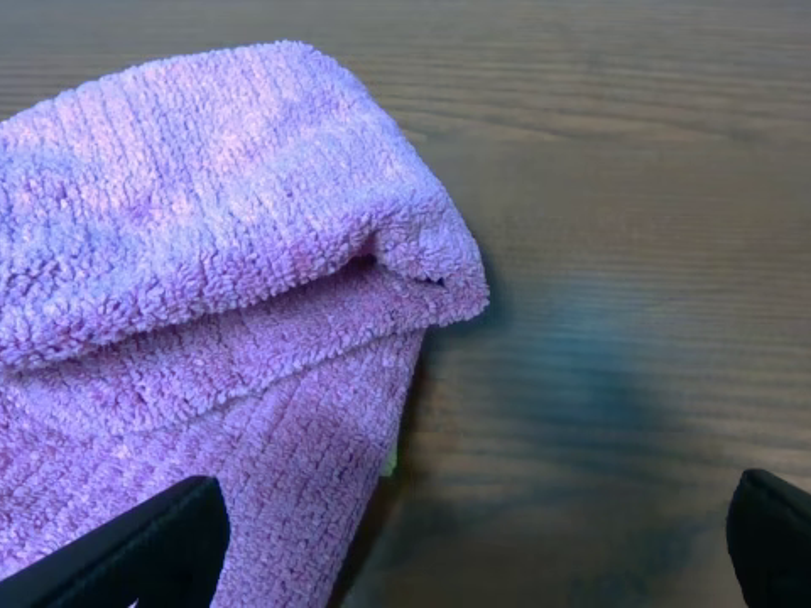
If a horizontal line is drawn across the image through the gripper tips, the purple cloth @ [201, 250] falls above it.
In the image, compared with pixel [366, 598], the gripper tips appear higher.
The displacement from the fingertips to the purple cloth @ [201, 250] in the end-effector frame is 2.8 in to the left, 0.8 in up and 2.7 in forward.
